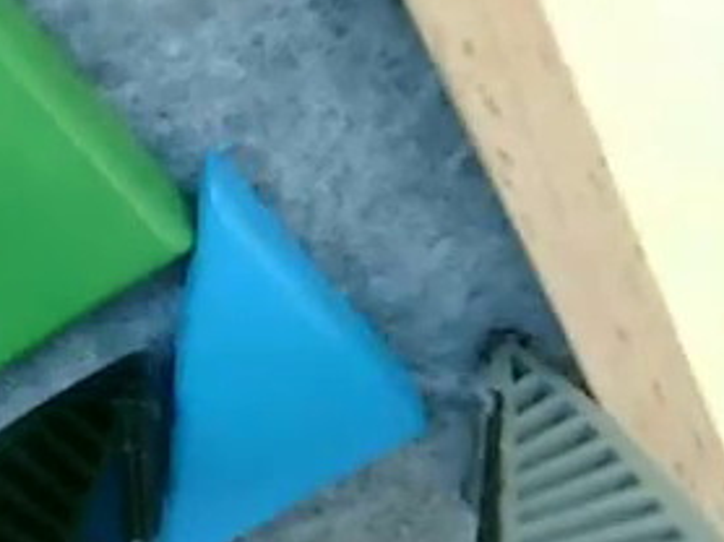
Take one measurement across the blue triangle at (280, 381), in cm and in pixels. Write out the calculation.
Actual size ≈ 2.4 cm
Endpoints: (175, 365), (422, 403)
Size in pixels = √((422 - 175)² + (403 - 365)²) = 250 px
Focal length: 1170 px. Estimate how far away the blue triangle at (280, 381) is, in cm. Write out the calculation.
Distance = focal length · actual size / size in pixels = 1170 · 2.4 / 250 = 11.2 cm
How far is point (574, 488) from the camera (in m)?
0.098
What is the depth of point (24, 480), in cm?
10.3
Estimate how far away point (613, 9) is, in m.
0.098
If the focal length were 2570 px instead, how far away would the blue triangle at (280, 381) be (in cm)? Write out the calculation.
Distance = focal length · actual size / size in pixels = 2570 · 2.4 / 250 = 24.7 cm
